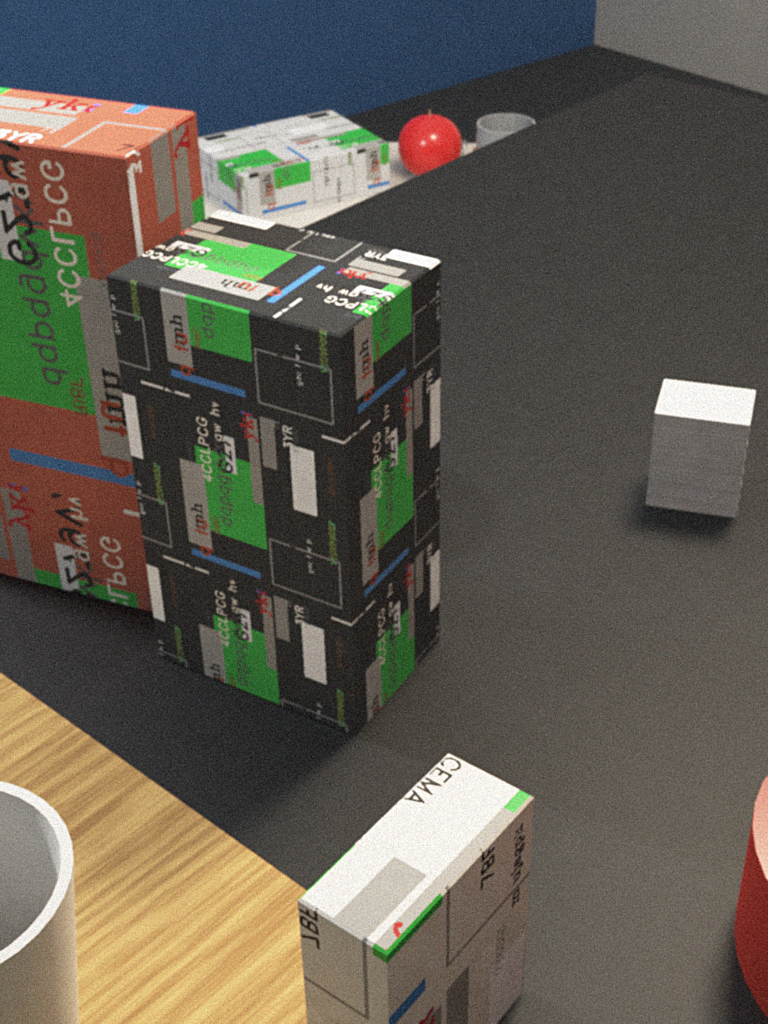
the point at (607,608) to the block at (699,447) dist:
0.093 m
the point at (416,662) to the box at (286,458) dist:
0.126 m
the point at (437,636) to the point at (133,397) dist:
0.162 m
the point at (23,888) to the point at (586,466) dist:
0.376 m
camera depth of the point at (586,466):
0.697 m
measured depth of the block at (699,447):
0.644 m
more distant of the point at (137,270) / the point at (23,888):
the point at (137,270)
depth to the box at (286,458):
0.487 m
